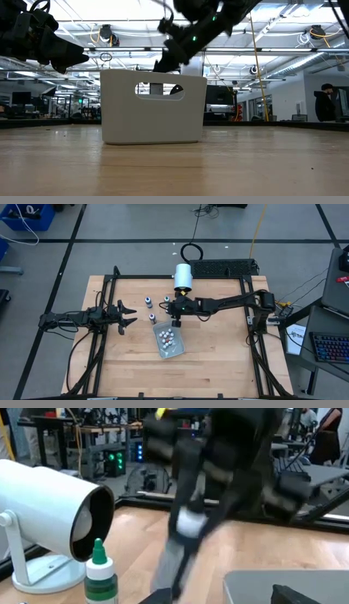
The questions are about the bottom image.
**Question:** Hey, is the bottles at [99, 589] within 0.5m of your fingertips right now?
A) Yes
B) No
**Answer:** A)

